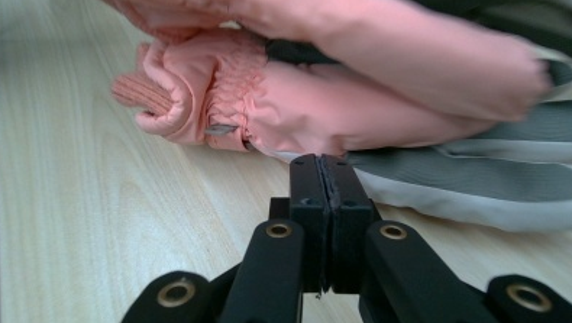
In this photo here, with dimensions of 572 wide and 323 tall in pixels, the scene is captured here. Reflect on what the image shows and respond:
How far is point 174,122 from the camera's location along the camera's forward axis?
0.14m

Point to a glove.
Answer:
(487,178)

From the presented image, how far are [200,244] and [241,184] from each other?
0.112ft

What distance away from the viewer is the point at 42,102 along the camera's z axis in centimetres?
22.3

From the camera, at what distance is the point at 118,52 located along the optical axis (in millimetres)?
240

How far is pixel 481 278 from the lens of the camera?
112mm

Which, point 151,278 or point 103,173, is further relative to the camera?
point 103,173

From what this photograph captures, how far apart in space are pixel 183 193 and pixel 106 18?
20.8 cm

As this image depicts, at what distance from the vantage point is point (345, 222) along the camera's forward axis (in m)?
0.07

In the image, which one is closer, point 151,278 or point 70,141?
point 151,278

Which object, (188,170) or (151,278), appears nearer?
(151,278)

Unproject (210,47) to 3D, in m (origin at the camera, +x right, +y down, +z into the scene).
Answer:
(-0.035, -0.053, 0.144)

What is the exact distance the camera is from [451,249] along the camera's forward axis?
125 mm

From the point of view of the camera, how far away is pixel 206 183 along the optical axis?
0.16 metres

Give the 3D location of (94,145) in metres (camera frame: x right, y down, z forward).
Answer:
(-0.117, -0.010, 0.191)

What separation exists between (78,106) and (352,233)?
221 millimetres

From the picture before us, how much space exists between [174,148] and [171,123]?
0.04 metres

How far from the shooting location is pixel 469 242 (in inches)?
5.01
